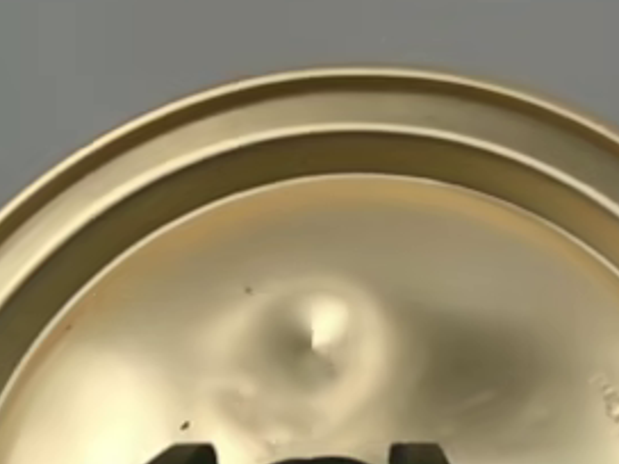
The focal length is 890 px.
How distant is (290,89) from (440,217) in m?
0.034

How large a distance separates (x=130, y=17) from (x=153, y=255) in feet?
0.468

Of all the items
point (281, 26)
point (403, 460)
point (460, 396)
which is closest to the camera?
point (403, 460)

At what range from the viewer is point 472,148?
0.148m

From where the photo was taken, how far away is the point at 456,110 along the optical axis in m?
0.150

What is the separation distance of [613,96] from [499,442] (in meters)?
0.195

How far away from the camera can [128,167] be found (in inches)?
6.12

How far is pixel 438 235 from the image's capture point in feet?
0.498

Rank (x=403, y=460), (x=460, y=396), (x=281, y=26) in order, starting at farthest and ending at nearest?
(x=281, y=26) > (x=460, y=396) > (x=403, y=460)

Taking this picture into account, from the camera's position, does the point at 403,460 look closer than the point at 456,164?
Yes

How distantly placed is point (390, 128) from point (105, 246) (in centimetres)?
5.3

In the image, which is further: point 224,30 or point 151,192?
point 224,30

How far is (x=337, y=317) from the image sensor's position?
0.492 ft

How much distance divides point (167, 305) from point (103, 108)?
17.0cm

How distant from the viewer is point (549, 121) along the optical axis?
0.480ft

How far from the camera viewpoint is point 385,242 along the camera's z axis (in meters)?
0.153

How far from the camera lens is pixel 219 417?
0.147 meters

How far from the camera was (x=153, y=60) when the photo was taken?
11.53 inches

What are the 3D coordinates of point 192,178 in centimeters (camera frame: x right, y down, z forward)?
(-2.0, -0.9, 15.7)

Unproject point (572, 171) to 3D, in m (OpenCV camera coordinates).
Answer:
(0.044, -0.010, 0.144)

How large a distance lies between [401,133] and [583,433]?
0.191ft

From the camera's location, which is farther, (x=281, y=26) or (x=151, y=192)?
(x=281, y=26)

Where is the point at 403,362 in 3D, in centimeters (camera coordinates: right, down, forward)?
(1.6, 2.2, 14.6)
